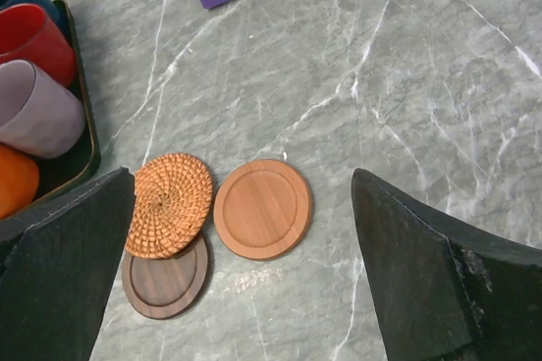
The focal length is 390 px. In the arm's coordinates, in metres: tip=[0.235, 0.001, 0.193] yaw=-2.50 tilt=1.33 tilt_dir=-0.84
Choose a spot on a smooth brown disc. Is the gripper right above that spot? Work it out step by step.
Smooth brown disc: pixel (262, 208)
Spot straight below the gripper: (334, 246)
Gap right in the picture: about -0.060 m
Gap up in the picture: about 0.035 m
Picture right, in the arm's axes = (cos(yaw), sin(yaw)) = (cos(-2.50), sin(-2.50)) = (-0.801, -0.598)
Picture up, in the arm's axes = (-sin(yaw), cos(yaw)) = (0.598, -0.801)
Move = gap right * picture right + gap up * picture up = -0.060 * (-0.801, -0.598) + 0.035 * (0.598, -0.801) = (0.069, 0.008) m
Goal = tip + move = (0.235, 0.001) + (0.069, 0.008) = (0.304, 0.009) m
Distance to move = sqrt(0.069^2 + 0.008^2) = 0.069 m
Lined up (within 0.02 m)? 0.069 >= 0.02, so no
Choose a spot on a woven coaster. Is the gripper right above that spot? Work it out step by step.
Woven coaster: pixel (173, 183)
Spot straight below the gripper: (334, 246)
Gap right in the picture: about -0.151 m
Gap up in the picture: about 0.065 m
Picture right, in the arm's axes = (cos(yaw), sin(yaw)) = (cos(-2.50), sin(-2.50)) = (-0.801, -0.598)
Picture up, in the arm's axes = (-sin(yaw), cos(yaw)) = (0.598, -0.801)
Move = gap right * picture right + gap up * picture up = -0.151 * (-0.801, -0.598) + 0.065 * (0.598, -0.801) = (0.160, 0.038) m
Goal = tip + move = (0.235, 0.001) + (0.160, 0.038) = (0.395, 0.039) m
Distance to move = sqrt(0.160^2 + 0.038^2) = 0.164 m
Lined up (within 0.02 m)? 0.164 >= 0.02, so no
